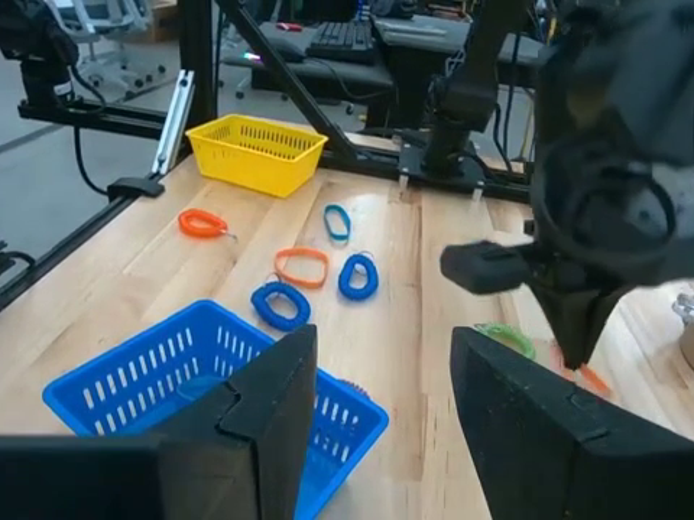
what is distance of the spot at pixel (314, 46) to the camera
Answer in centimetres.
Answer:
Estimated at 101.5 centimetres.
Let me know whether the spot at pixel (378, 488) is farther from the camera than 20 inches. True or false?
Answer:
False.
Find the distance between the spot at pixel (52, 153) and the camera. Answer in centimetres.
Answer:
The spot at pixel (52, 153) sits about 254.3 centimetres away.
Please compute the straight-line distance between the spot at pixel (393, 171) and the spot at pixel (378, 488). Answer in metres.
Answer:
Looks like 0.481 metres.
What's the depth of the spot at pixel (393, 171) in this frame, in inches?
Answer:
It's 26.7 inches away.
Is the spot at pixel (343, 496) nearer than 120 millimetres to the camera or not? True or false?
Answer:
False.
